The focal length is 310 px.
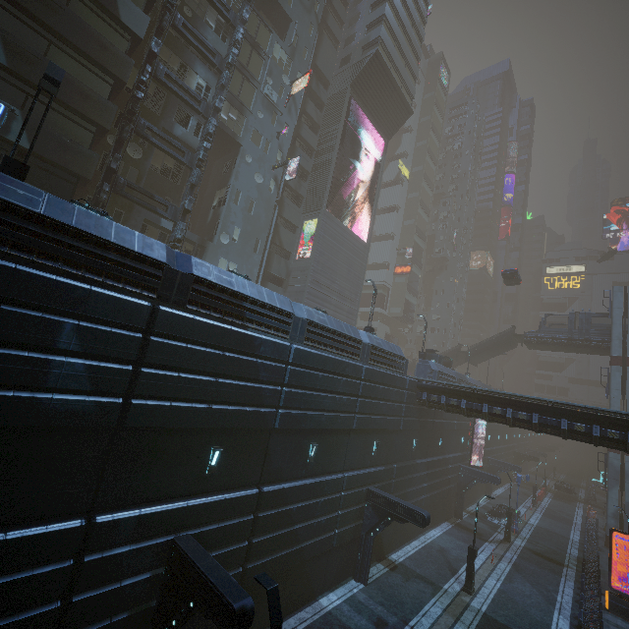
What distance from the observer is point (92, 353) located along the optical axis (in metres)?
8.32

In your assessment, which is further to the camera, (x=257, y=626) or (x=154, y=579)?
(x=257, y=626)

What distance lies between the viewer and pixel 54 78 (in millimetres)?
9945

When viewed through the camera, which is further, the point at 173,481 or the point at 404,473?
the point at 404,473

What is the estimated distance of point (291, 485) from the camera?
14.0 metres

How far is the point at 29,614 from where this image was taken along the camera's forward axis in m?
7.53

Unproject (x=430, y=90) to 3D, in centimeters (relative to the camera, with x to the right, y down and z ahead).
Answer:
(2500, -4799, 6750)

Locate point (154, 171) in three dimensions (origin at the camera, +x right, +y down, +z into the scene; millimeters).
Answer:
(-11537, -10330, 22719)

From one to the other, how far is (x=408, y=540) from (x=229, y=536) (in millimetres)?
18111

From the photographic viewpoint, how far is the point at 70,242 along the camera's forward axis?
325 inches

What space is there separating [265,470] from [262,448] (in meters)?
0.98

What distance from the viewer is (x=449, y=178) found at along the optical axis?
78688 millimetres

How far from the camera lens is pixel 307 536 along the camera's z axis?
1485cm

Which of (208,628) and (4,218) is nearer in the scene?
(4,218)

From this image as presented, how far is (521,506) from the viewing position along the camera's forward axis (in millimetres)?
39281

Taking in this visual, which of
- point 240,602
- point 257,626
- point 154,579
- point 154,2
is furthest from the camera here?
point 154,2

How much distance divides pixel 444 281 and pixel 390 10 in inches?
1981

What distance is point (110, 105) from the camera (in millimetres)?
16719

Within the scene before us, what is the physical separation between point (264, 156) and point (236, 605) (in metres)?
29.7

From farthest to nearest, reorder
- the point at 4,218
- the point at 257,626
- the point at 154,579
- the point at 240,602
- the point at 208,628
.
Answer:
1. the point at 257,626
2. the point at 208,628
3. the point at 154,579
4. the point at 240,602
5. the point at 4,218

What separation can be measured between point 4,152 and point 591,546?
50954mm

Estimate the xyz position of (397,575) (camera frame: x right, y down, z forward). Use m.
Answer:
(5.08, 15.96, 19.23)

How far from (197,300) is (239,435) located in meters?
5.43
